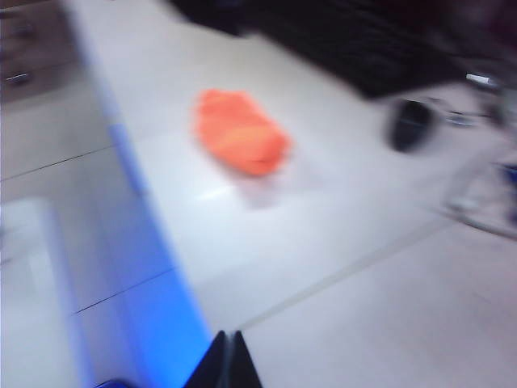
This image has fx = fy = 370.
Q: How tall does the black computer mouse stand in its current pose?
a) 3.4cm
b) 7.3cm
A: a
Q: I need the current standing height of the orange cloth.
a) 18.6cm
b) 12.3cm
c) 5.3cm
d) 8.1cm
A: c
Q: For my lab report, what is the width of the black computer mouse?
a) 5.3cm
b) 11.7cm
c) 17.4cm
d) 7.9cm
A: a
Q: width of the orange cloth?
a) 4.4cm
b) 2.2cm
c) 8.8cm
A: c
